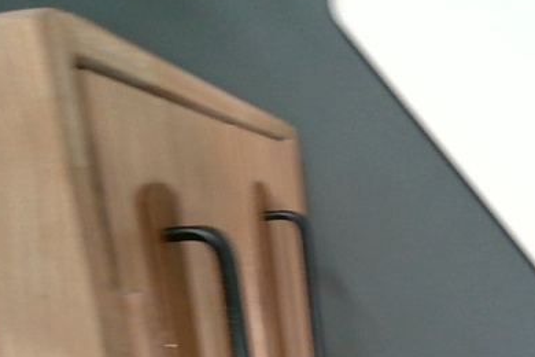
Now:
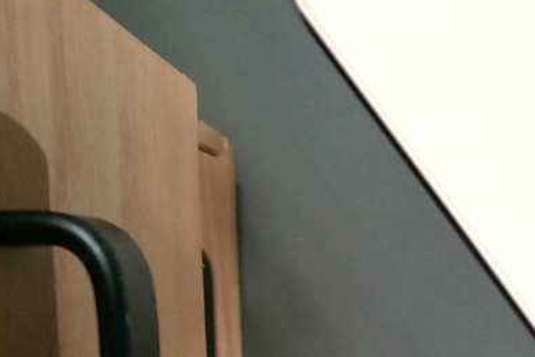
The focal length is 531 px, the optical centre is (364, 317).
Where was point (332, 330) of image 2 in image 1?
[375, 265]
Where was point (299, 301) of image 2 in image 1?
[349, 245]
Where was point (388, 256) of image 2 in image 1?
[414, 207]
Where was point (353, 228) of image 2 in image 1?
[386, 188]
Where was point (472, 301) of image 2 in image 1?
[478, 236]
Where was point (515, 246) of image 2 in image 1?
[508, 193]
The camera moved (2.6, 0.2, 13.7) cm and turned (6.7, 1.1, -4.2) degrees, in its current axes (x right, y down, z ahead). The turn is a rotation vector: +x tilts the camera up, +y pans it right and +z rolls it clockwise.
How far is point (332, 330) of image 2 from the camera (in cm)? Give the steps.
Same point in image 1: (375, 265)
Lens distortion: small
Corrected for the turn = (375, 265) rotated by (-6.7, -1.1, 4.2) degrees = (366, 328)
Shift in x = 366 - 332 = 34 px
Pixels from centre = 366 - 364 = 2 px
Depth = (focal length * move right - pixels from centre * move ahead) / shift = (531 * 2.6 - 2 * 13.7) / 34 = (1380.6 - 27.4) / 34 = 1353.2 / 34 = 39.8 cm
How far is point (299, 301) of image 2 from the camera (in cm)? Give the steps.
Same point in image 1: (349, 245)
Lens distortion: small
Corrected for the turn = (349, 245) rotated by (-6.7, -1.1, 4.2) degrees = (342, 306)
Shift in x = 342 - 299 = 43 px
Pixels from centre = 342 - 364 = -22 px
Depth = (focal length * move right - pixels from centre * move ahead) / shift = (531 * 2.6 - (-22) * 13.7) / 43 = (1380.6 - (-301.4)) / 43 = 1682 / 43 = 39.1 cm
